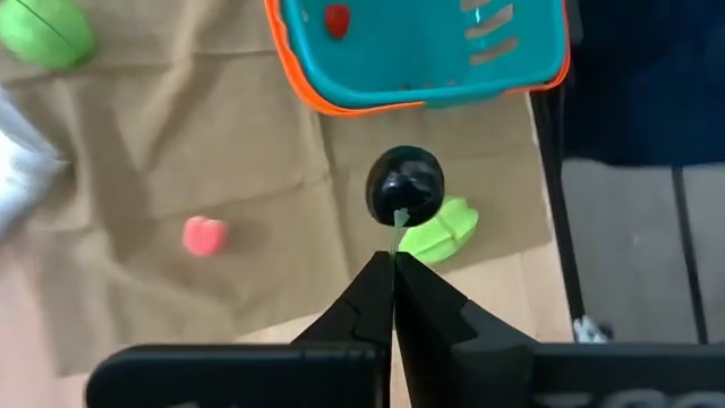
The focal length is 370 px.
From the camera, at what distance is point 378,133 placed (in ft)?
1.121

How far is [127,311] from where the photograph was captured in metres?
0.281

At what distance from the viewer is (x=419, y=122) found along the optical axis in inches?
13.94

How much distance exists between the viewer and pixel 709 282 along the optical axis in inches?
66.31

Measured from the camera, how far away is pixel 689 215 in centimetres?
164.1

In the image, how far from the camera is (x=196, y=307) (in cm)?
29.5

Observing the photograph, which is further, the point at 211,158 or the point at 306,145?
the point at 306,145

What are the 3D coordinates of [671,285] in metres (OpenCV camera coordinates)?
(1.363, 0.347, 1.614)

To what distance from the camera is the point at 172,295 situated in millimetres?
289

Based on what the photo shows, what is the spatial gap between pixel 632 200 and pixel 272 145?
1.732 m

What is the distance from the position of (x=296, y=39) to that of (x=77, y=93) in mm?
173

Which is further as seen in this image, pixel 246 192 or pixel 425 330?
pixel 246 192

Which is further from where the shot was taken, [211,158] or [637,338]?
[637,338]

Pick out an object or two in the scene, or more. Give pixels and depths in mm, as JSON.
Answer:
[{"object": "small black round fruit", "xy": [404, 185], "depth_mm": 103}]

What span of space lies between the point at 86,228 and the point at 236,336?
0.139 m

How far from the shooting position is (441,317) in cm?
6.7

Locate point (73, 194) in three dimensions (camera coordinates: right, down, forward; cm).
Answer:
(-21.2, -0.9, 26.3)

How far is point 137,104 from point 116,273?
131 millimetres
